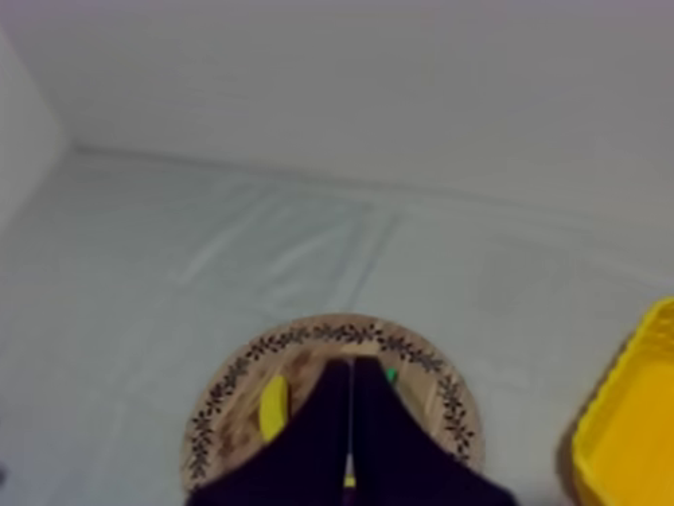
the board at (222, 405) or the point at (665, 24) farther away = board at (222, 405)
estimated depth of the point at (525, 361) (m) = 0.506
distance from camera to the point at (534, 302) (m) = 0.544
